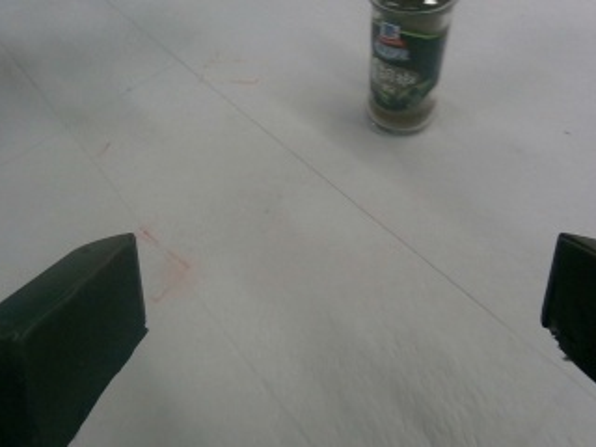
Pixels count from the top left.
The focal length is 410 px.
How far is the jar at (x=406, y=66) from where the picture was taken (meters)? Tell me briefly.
Seen from the camera, the jar at (x=406, y=66) lies at a depth of 0.192m.

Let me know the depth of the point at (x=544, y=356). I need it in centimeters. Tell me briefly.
Relative to the camera, the point at (x=544, y=356) sits at a depth of 16.3cm.

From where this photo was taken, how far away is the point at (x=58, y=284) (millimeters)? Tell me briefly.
Along the camera's viewing axis, the point at (x=58, y=284) is 67mm out.

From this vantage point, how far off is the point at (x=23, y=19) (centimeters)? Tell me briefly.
Along the camera's viewing axis, the point at (x=23, y=19) is 35.4cm out.

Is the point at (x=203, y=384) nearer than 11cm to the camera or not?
No

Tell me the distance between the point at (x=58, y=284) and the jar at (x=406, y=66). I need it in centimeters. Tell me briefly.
Going straight from the point at (x=58, y=284) to the jar at (x=406, y=66) covers 17.7cm.

